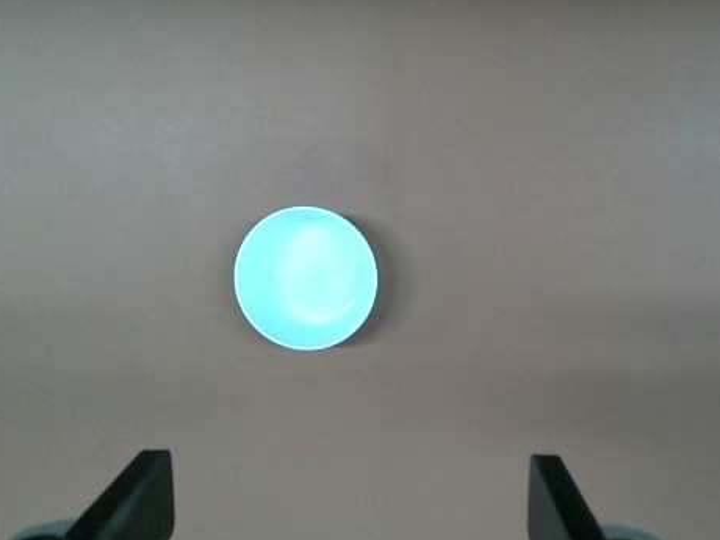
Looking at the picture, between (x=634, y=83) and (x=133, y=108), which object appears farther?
(x=133, y=108)

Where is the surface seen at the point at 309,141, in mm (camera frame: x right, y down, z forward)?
(-45, -114, 538)

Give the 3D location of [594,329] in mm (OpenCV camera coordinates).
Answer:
(204, 52, 519)

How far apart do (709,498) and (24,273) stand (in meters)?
0.657

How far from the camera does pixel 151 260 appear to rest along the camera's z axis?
0.568m

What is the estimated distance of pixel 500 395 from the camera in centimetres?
53.5

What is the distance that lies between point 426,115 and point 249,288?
0.215 meters

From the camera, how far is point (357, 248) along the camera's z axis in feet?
1.722

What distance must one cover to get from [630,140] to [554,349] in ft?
0.631

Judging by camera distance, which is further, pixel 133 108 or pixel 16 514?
pixel 16 514

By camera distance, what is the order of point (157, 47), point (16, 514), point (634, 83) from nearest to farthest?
1. point (634, 83)
2. point (157, 47)
3. point (16, 514)

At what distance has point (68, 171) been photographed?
1.873ft

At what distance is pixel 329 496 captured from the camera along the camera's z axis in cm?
56.6

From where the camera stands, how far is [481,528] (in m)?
0.549

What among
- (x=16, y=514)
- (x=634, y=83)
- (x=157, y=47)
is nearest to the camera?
(x=634, y=83)

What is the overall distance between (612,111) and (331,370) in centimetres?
33.5

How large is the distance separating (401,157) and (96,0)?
1.026 feet

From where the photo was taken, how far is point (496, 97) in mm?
511

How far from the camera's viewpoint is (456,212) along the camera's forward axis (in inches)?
20.70

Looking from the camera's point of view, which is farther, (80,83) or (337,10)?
(80,83)

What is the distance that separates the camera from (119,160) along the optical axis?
1.848 ft

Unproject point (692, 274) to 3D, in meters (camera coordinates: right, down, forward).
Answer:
(0.286, 0.004, 0.503)

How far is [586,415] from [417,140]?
0.284m
